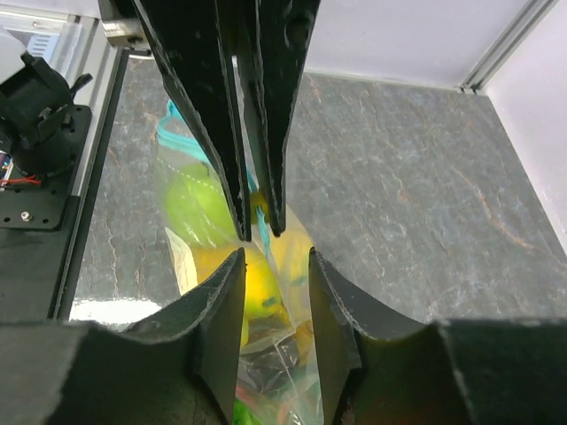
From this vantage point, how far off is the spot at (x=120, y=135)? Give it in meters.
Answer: about 0.496 meters
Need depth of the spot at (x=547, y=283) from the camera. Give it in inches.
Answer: about 20.2 inches
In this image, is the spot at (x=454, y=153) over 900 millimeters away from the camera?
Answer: no
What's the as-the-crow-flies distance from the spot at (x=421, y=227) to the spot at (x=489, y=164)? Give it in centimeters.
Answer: about 22.0 centimeters
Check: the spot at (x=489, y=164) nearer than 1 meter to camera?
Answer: yes
